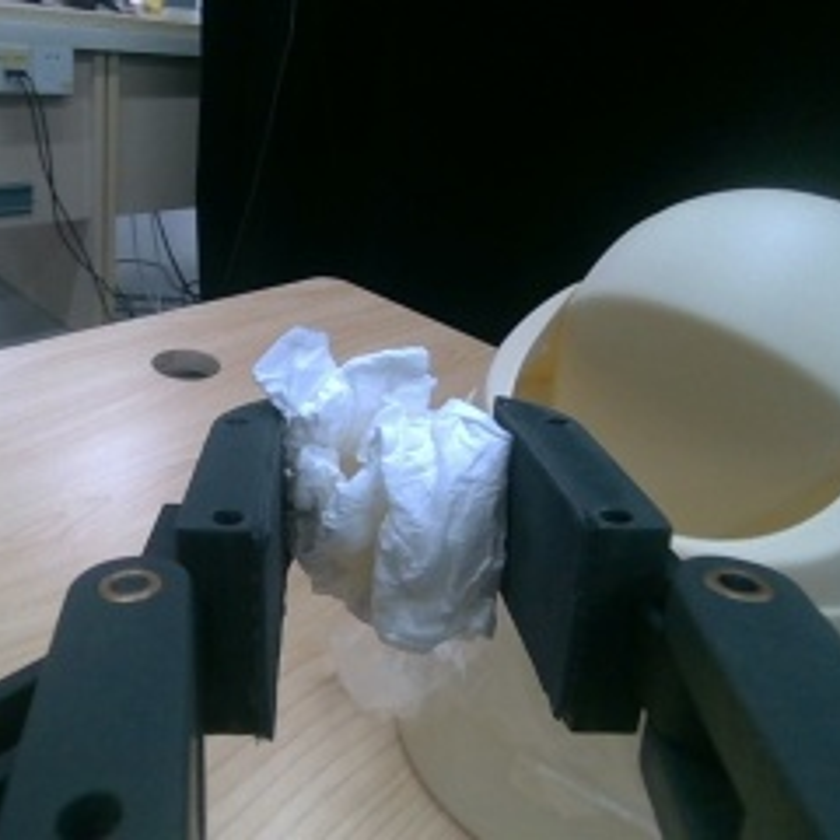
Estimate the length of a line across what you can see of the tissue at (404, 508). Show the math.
Real span ≈ 3.8 cm
Edges: (369, 354), (437, 647)
Span in the image = √((437 - 369)² + (647 - 354)²) = 301 px
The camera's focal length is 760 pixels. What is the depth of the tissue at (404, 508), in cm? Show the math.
Distance = focal length × real span / span in the image = 760 × 3.8 / 301 = 9.6 cm
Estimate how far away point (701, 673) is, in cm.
6.2
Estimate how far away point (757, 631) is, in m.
0.062
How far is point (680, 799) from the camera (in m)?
0.067
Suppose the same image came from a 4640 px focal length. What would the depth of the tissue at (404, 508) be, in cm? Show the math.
Distance = focal length × real span / span in the image = 4640 × 3.8 / 301 = 58.6 cm
